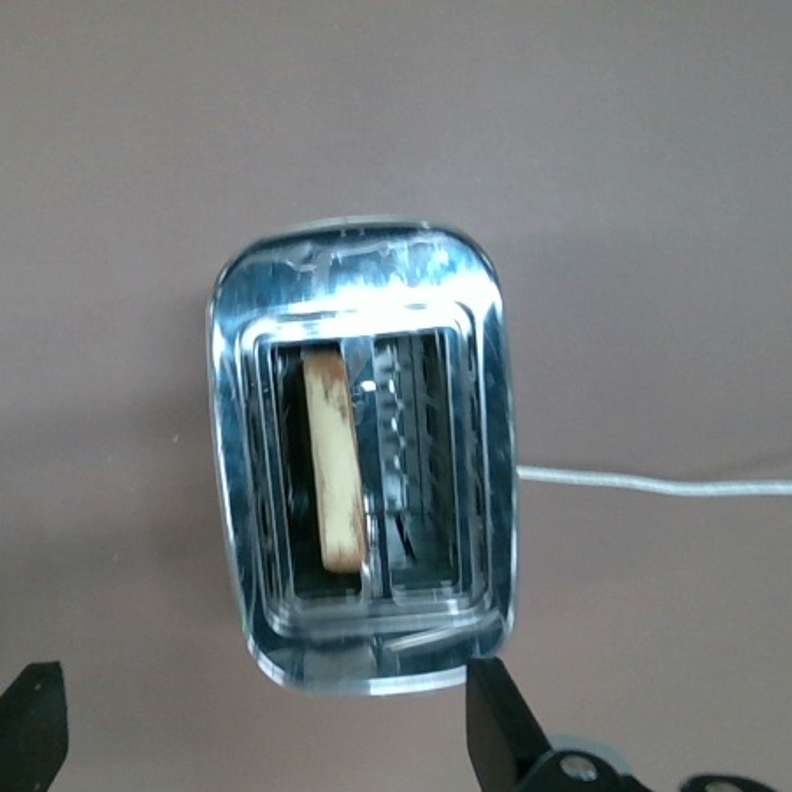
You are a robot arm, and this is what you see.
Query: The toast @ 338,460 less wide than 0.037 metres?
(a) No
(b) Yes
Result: b
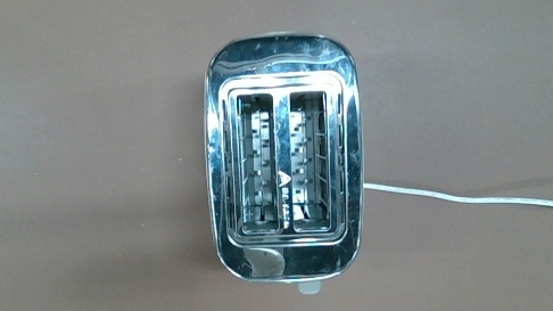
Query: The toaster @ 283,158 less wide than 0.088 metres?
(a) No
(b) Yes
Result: a
